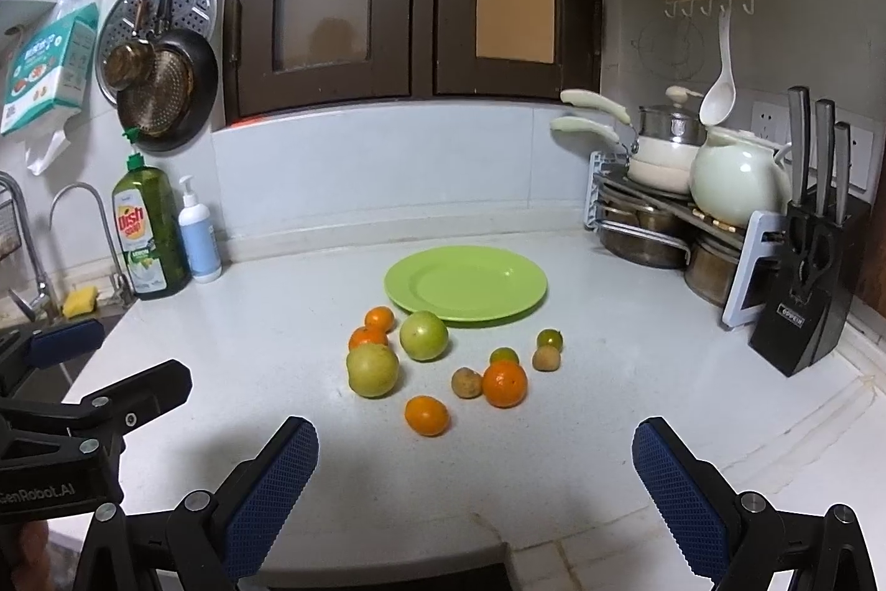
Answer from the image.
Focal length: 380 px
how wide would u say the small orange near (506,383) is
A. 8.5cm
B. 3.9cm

B

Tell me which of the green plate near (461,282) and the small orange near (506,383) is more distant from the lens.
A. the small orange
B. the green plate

B

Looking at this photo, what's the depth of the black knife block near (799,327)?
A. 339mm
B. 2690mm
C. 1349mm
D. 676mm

A

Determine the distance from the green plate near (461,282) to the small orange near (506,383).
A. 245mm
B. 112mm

A

